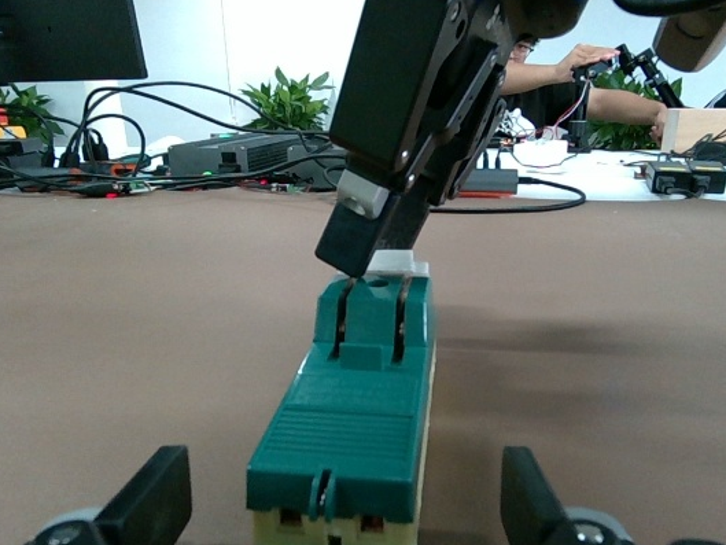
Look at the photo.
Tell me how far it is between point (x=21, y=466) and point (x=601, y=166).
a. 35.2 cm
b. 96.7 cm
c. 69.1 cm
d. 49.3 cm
b
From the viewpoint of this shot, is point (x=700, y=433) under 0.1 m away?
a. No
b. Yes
a
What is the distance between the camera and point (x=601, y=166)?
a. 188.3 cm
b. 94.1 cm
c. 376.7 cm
b
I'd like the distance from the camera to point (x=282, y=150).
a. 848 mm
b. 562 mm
a
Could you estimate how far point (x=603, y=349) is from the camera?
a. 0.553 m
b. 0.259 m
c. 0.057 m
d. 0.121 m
b
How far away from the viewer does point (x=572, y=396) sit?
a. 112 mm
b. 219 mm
b
